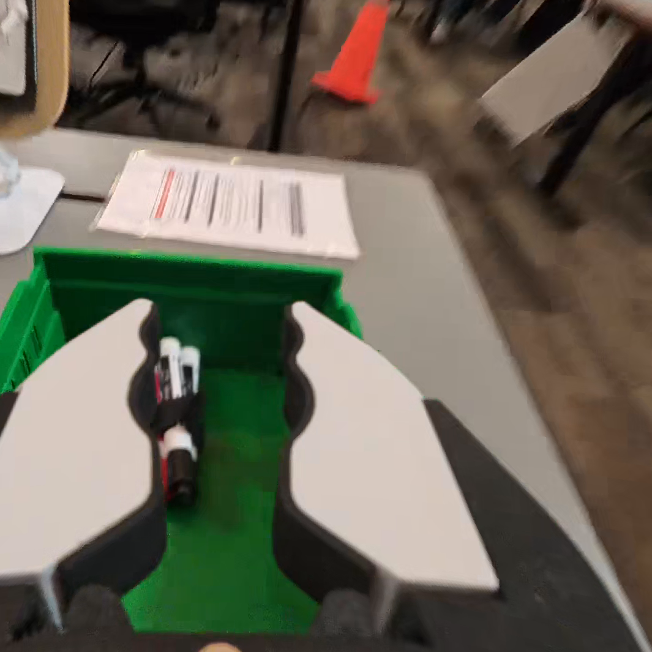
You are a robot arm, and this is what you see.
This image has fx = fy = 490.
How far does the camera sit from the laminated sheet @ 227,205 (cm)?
57.5 centimetres
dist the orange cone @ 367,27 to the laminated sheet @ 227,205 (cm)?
265.0 centimetres
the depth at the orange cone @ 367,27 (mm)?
2774 millimetres
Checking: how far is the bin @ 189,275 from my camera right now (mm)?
331 millimetres
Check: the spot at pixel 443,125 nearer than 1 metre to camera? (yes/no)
no
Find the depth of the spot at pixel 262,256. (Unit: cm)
52.2 centimetres
